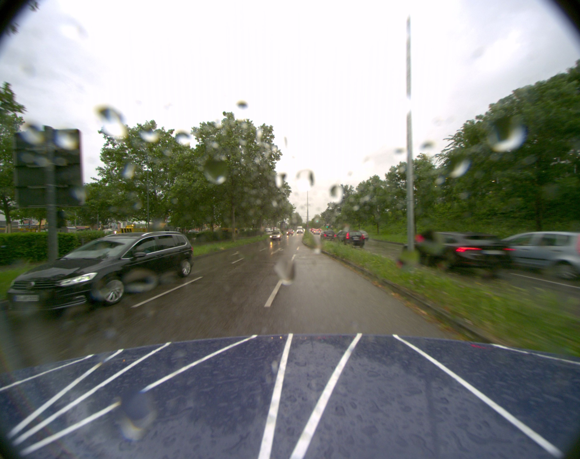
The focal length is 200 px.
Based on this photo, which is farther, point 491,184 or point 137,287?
point 491,184

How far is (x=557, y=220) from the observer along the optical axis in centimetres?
1714

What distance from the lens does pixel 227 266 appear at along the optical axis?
10.0 meters

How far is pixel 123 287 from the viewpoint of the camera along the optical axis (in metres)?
4.88

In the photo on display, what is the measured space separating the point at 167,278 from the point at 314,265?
6069mm

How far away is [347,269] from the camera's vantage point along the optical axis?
27.5ft

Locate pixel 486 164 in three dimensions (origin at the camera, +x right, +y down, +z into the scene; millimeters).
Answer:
(11760, -4010, 12254)

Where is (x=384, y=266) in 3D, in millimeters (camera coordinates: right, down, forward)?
(3382, 1236, 7343)

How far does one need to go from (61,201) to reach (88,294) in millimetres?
5373

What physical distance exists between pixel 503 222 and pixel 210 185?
30.2 metres

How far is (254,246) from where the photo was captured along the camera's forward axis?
74.2ft

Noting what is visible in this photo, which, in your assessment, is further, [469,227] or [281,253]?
[469,227]

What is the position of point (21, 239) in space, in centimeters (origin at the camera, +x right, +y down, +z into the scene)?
(-1544, 44, 1165)

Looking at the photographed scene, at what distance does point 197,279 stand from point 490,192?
18.5m

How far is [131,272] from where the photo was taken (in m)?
5.04

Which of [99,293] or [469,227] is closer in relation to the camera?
[99,293]

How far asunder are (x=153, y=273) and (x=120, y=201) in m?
21.0

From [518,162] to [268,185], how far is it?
20665 mm

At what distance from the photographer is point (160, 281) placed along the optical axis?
606 centimetres

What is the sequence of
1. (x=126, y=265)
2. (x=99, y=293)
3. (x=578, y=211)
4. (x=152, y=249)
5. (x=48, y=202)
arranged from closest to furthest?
(x=99, y=293), (x=126, y=265), (x=152, y=249), (x=48, y=202), (x=578, y=211)

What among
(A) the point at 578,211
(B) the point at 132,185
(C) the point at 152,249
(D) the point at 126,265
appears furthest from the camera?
(B) the point at 132,185

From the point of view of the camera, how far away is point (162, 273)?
609 centimetres

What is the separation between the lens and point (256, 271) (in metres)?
8.50
